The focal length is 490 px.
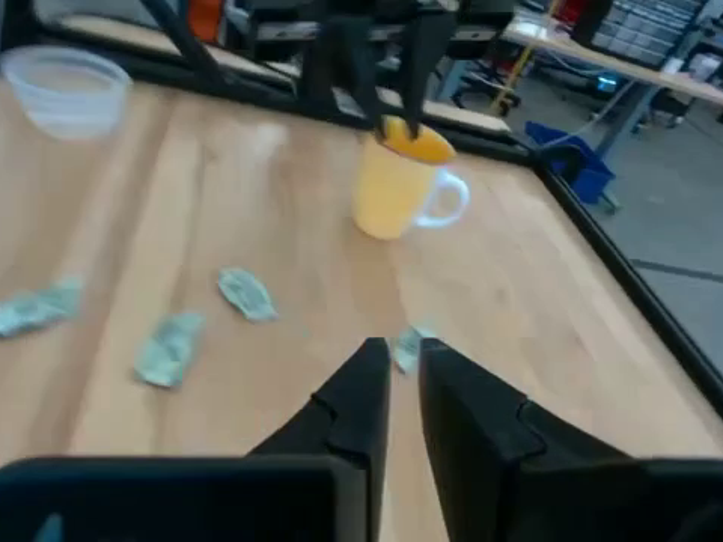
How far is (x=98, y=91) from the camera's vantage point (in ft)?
1.688

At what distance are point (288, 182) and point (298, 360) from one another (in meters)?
0.245

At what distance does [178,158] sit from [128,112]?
103mm

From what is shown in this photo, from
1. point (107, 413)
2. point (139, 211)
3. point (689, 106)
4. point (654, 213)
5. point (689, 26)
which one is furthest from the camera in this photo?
point (689, 106)

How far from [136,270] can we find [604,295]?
490 millimetres

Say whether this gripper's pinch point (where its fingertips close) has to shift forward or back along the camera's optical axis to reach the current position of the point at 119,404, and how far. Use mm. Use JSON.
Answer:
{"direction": "forward", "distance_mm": 184}

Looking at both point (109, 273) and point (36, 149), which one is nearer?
point (109, 273)

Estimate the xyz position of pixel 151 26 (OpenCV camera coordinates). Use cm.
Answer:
(-31.7, -36.9, 72.6)

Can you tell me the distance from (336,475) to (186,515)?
12mm

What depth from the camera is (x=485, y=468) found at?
0.066 metres

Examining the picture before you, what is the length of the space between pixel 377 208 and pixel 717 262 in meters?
3.258

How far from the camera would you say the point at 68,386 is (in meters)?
0.293

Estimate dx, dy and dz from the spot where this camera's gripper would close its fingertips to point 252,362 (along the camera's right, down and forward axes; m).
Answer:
(-0.087, 0.046, 0.238)

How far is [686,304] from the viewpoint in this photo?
2.438m

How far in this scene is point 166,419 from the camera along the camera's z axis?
0.296 meters

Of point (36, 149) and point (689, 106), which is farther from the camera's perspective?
point (689, 106)

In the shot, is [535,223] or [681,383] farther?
[535,223]

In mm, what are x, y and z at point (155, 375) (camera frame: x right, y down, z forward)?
(-133, 68, 311)

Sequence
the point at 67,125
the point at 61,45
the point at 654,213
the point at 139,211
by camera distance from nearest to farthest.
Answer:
the point at 139,211
the point at 67,125
the point at 61,45
the point at 654,213

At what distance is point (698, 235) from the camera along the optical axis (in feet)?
10.335

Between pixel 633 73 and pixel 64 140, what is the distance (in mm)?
2821

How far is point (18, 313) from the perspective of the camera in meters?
0.308

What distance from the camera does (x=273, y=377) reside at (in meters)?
0.342

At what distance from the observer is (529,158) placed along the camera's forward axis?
0.780 meters

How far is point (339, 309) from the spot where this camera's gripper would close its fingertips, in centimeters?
30.7

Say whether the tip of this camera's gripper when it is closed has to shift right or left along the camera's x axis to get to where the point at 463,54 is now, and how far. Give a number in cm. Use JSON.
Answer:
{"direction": "right", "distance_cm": 7.1}

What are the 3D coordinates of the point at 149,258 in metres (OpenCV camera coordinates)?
(-0.172, -0.010, 0.391)
